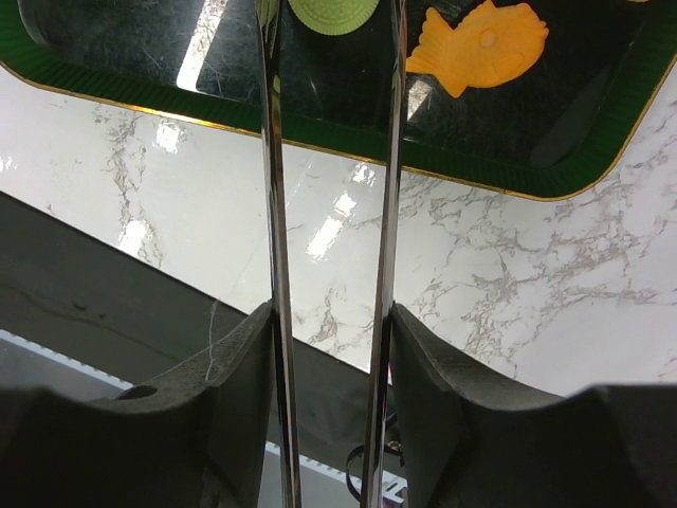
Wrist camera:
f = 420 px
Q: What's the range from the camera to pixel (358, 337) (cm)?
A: 30.0 centimetres, roughly.
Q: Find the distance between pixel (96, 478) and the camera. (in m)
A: The camera is 0.042 metres from pixel (96, 478).
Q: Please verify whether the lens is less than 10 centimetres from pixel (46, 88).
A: No
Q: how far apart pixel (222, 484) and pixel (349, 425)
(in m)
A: About 0.291 metres.
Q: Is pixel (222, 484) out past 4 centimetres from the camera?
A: Yes
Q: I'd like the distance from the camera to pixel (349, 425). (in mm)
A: The depth is 345 millimetres.
